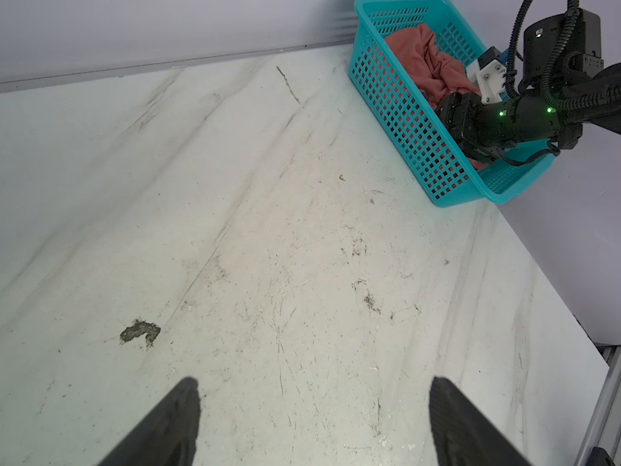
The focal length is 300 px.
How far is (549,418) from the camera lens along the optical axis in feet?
1.403

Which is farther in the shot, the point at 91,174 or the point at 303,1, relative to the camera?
the point at 303,1

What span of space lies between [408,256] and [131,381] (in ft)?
1.149

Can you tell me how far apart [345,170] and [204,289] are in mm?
250

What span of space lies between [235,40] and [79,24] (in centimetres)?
19.4

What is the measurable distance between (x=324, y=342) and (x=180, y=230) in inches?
7.73

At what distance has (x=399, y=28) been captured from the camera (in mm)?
538

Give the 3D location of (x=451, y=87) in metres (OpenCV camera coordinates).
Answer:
(0.256, -0.246, 0.536)

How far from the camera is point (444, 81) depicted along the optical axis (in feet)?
1.783

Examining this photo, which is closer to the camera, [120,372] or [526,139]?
[120,372]

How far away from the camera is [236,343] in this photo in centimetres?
31.5

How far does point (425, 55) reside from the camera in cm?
55.8

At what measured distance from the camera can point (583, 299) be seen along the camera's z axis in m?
0.572

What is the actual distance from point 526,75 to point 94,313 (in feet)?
1.685

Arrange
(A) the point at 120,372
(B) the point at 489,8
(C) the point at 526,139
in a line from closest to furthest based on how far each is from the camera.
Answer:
(A) the point at 120,372
(C) the point at 526,139
(B) the point at 489,8

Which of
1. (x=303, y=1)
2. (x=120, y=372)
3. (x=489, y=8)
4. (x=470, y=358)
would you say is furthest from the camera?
(x=489, y=8)

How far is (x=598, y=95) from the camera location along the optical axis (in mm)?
284

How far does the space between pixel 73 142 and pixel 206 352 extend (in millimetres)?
247

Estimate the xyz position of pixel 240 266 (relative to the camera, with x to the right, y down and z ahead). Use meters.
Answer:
(-0.077, 0.034, 0.344)

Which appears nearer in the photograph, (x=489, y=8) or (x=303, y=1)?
(x=303, y=1)

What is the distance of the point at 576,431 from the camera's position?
1.436 feet

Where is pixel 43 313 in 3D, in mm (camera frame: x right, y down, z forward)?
(-227, 64, 268)

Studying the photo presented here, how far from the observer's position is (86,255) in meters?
0.295
